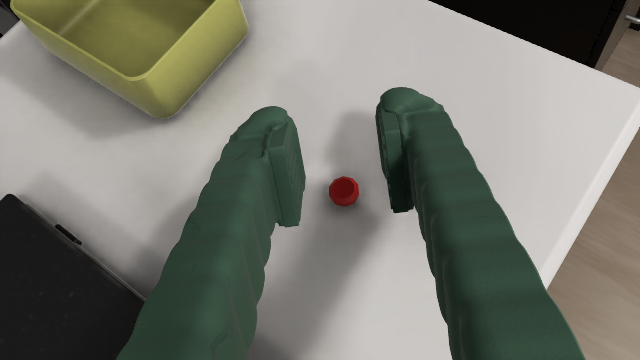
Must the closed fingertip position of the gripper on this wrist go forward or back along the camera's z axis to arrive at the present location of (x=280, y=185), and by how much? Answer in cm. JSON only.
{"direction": "back", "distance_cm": 3.1}

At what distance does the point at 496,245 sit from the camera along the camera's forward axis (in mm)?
119

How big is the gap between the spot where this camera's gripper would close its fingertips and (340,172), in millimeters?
46

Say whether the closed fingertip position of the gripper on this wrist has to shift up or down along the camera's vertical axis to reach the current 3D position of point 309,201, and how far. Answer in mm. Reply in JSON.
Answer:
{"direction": "down", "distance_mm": 24}

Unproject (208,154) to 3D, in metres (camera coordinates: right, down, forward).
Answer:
(-0.059, -0.014, 0.294)

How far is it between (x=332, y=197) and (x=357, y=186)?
0.013 meters

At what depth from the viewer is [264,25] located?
32.9 cm

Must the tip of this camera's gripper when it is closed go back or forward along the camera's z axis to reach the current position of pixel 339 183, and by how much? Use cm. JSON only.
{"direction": "forward", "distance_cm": 3.5}

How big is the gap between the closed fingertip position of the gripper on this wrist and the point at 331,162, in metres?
0.049

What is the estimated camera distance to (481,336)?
94 millimetres

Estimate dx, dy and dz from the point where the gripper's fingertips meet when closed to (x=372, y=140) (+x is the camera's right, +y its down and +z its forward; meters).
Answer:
(0.019, -0.007, 0.051)

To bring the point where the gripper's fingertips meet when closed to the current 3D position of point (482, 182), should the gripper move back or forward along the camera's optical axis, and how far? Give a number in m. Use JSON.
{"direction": "back", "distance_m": 0.085}

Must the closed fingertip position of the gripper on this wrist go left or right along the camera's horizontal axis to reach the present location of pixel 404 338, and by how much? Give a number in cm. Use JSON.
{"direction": "right", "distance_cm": 2.8}

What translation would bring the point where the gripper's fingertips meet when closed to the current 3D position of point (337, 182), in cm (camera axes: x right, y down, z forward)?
(0.0, 1.4, 3.5)

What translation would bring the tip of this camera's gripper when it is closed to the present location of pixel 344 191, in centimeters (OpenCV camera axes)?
(0.3, 1.9, 3.3)

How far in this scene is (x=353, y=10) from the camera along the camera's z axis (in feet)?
1.063

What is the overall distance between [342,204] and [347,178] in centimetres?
1.3

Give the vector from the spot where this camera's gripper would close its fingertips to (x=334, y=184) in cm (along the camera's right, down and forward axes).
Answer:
(-0.1, 1.5, 3.5)

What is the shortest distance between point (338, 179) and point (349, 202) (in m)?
0.013

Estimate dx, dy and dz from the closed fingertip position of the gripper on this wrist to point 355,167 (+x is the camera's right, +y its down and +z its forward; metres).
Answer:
(0.010, 0.007, 0.045)
